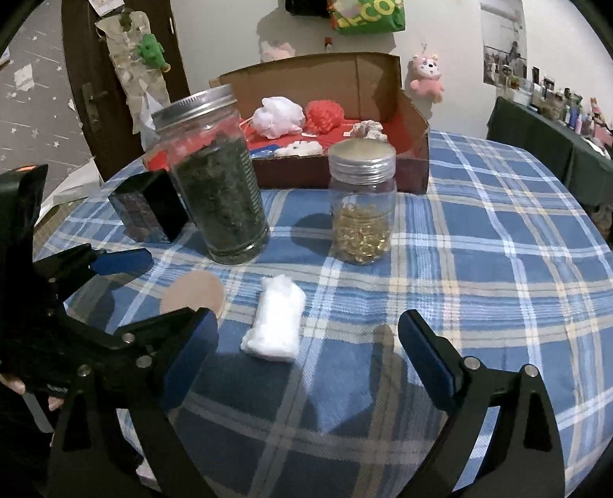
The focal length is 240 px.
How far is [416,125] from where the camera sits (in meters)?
0.216

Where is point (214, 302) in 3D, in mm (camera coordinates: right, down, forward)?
(-65, 38, 159)

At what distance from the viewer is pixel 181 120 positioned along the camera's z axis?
0.346ft

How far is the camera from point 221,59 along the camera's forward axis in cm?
102.9

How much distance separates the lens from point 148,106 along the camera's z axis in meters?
0.853

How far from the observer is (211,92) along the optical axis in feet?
0.345

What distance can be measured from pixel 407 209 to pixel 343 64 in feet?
1.049

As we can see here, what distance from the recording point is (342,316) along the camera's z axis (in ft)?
0.460

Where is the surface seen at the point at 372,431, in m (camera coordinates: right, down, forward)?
(0.032, 0.088, 0.089)

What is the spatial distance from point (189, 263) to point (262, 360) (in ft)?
0.372

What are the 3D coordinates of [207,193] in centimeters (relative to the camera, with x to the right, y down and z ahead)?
(-6.3, -3.5, 14.2)

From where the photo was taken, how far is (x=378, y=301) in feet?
0.473

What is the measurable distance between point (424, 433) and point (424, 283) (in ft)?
0.315

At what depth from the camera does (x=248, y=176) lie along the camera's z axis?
6.07 inches

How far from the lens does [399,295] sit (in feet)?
0.473

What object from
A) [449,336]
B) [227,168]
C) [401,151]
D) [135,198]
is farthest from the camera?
[401,151]

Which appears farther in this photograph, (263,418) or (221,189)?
(221,189)

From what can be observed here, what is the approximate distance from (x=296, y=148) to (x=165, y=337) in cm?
27.0

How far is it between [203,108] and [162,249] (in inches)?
6.14

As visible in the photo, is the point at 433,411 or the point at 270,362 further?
the point at 270,362

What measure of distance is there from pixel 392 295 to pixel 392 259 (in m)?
0.032

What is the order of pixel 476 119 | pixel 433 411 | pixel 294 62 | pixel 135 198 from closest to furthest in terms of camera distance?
pixel 433 411
pixel 135 198
pixel 294 62
pixel 476 119

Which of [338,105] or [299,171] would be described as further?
[338,105]
